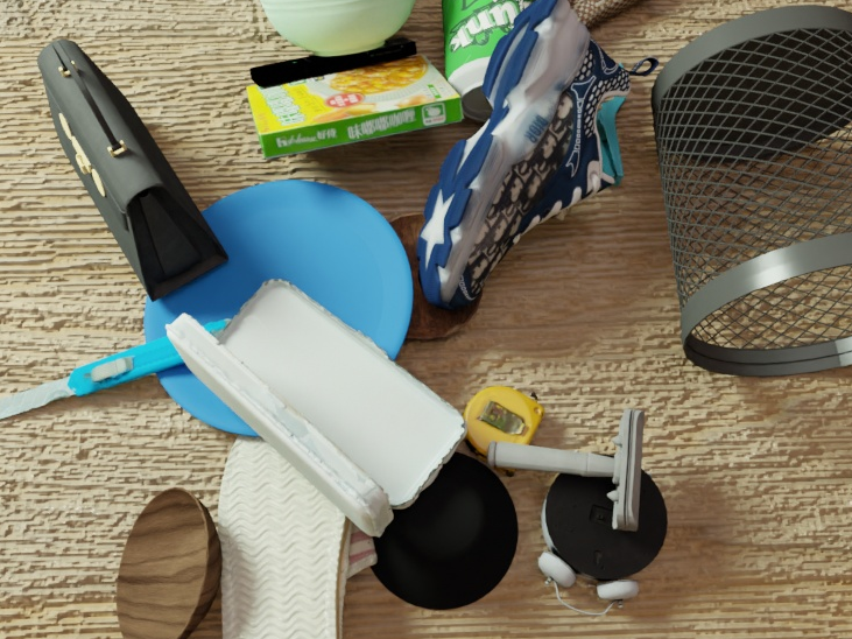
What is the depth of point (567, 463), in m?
0.789
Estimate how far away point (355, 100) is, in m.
0.909
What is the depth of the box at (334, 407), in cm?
77.4
